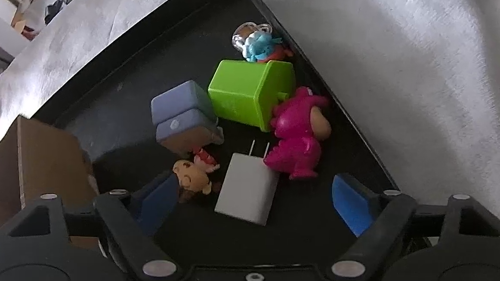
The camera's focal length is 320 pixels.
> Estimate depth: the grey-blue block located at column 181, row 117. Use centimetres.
approx. 24.9 cm
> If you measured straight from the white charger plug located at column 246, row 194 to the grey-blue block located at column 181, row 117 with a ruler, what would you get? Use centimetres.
approx. 7.9 cm
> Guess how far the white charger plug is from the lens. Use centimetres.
approx. 22.3 cm
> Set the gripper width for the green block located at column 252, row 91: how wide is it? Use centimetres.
approx. 6.0 cm
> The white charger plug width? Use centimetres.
approx. 4.0 cm
